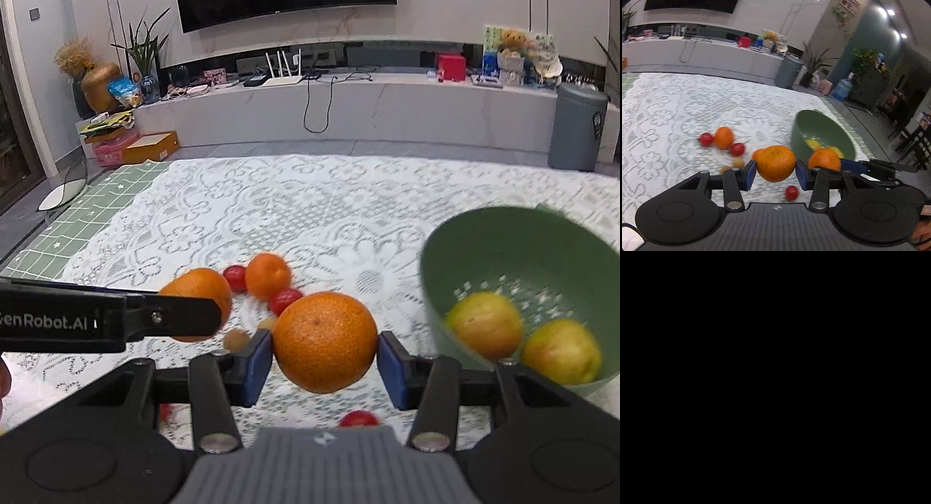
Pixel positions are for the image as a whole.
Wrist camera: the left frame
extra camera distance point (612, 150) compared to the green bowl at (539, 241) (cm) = 104.5
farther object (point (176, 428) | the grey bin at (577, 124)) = grey bin at (577, 124)
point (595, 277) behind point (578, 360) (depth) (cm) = 6.6
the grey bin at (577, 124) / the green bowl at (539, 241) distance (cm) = 139.0
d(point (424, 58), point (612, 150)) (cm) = 115.0
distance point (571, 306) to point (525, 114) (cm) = 156.7
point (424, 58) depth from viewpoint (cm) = 170.3
